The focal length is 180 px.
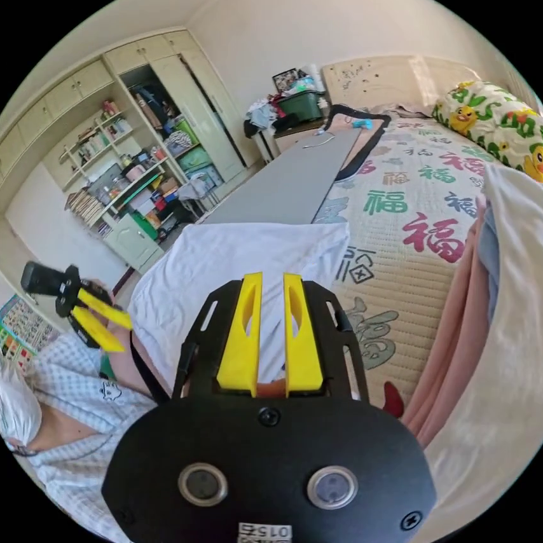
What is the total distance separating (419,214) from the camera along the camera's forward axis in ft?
1.038

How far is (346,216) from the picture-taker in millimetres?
408

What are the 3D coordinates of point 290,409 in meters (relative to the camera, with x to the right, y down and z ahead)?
(0.006, 0.042, 0.045)

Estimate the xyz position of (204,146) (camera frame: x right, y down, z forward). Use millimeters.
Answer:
(-1020, -1912, 2247)

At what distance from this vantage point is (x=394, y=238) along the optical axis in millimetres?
309

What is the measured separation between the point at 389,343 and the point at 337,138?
127.4cm

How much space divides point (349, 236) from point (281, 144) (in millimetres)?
2149

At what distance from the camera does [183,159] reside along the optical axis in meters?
2.189

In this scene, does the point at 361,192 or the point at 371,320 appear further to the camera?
the point at 361,192

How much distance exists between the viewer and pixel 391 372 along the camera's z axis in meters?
0.184

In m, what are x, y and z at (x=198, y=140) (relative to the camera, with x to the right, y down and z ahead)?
(-1.106, -1.982, 2.164)

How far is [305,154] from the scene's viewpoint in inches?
35.30

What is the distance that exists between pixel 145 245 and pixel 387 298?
2.736 meters

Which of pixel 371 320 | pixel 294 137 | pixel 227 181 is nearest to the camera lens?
pixel 371 320

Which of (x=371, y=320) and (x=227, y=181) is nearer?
(x=371, y=320)

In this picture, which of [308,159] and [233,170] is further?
[233,170]

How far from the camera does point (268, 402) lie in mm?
47

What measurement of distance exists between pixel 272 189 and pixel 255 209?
0.147 meters

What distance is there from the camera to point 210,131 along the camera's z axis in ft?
7.248

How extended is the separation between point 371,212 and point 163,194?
2.790m

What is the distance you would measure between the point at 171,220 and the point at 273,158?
197.6 cm

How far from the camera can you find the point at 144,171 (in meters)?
1.848

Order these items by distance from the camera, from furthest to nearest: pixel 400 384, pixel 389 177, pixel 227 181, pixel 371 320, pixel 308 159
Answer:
pixel 227 181
pixel 308 159
pixel 389 177
pixel 371 320
pixel 400 384
